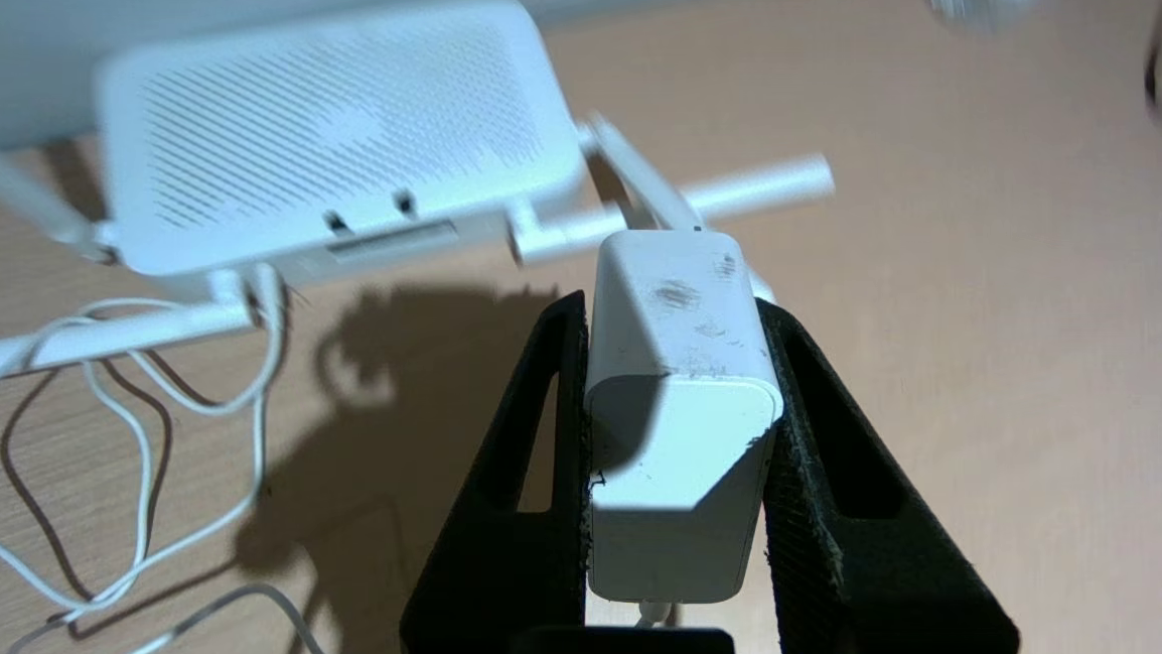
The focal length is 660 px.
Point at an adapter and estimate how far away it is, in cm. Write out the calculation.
Position in the image: (676, 418)
Edges: (589, 414), (781, 414)
Size in pixels = 781 - 589 = 192 px
Actual size ≈ 2.8 cm
Depth = focal length × actual size / size in pixels = 660 × 2.8 / 192 = 9.6 cm
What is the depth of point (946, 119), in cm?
36.4
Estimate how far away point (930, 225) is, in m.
0.34
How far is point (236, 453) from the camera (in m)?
0.29
